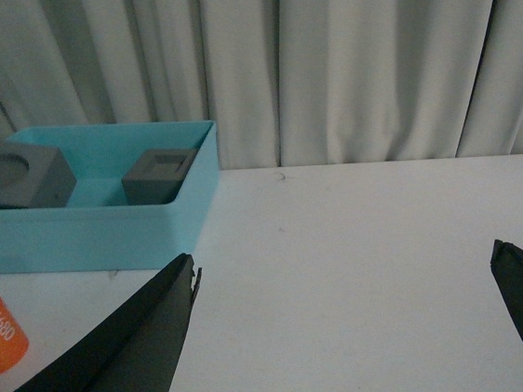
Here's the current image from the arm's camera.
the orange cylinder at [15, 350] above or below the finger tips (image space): Below.
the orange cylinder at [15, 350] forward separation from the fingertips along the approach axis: 14.3cm.
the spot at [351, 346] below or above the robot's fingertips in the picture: Below.
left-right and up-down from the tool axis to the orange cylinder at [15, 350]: 28.0cm to the left and 25.5cm down.
